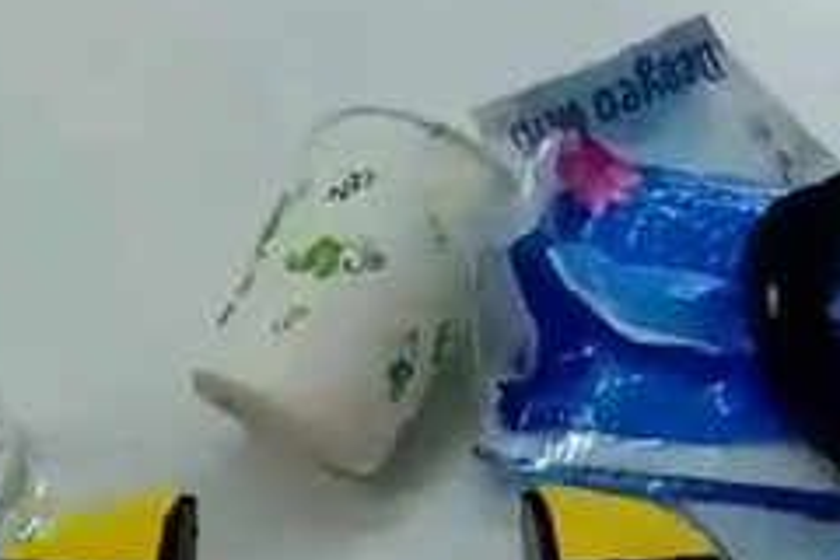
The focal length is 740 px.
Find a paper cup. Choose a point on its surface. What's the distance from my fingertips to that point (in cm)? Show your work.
Where the fingertips would meet: pixel (346, 456), depth ~ 12.4 cm
Paper cup: pixel (334, 334), depth ~ 16.3 cm
Ahead = object depth - fingertip depth = 16.3 - 12.4 = 3.9 cm
Right of the fingertips ~ -0.4 cm
Down from the fingertips ~ -1.4 cm
Straight-line distance = sqrt(ahead**2 + right**2 + down**2) = sqrt(3.9**2 + (-0.4)**2 + (-1.4)**2) = 4.2 cm
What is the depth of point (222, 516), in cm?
18.7
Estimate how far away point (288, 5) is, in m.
0.37
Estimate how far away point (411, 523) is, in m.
0.18
